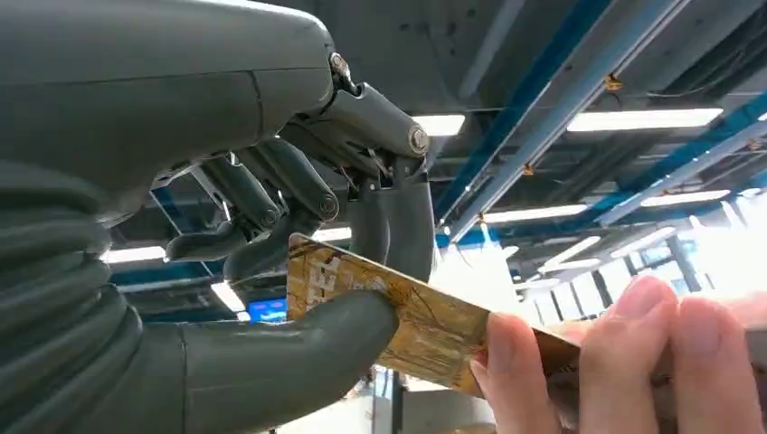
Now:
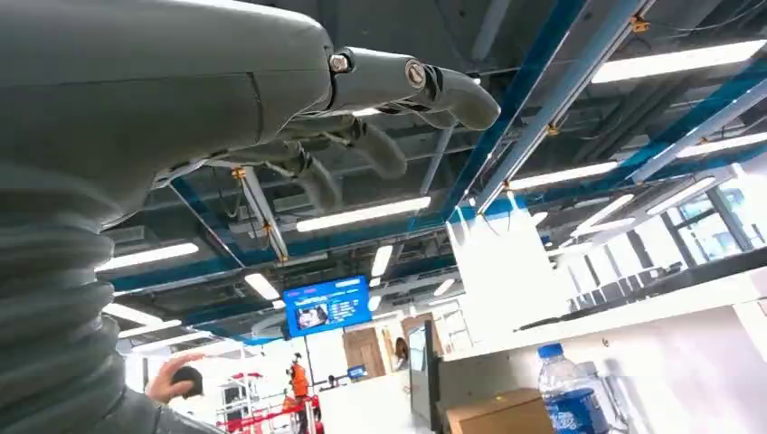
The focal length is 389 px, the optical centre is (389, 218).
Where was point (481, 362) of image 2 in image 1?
[444, 394]
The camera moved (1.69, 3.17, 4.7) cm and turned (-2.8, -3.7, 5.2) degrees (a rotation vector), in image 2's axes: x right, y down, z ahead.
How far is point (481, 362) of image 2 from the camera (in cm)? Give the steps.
In image 1: (444, 394)
Lens distortion: small
Without the rotation = (444, 394) rotated by (2.8, 3.7, -5.2) degrees = (483, 367)
Disparity in y = 367 - 362 = 5 px, too small to triangulate
Depth ≈ 108.2 cm
